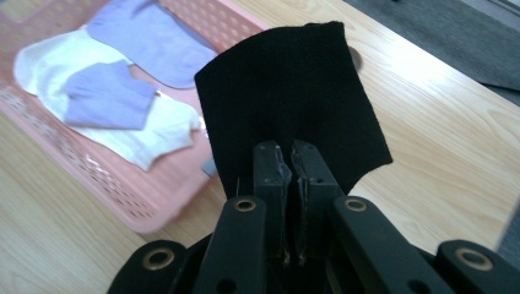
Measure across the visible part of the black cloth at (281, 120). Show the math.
True span ≈ 7.8 cm
Edge pixels: (211, 145), (364, 91)
Apparent span = √((364 − 211)² + (145 − 91)²) = 162 px
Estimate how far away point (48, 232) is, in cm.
27.0
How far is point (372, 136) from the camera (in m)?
0.125
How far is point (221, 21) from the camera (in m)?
0.288
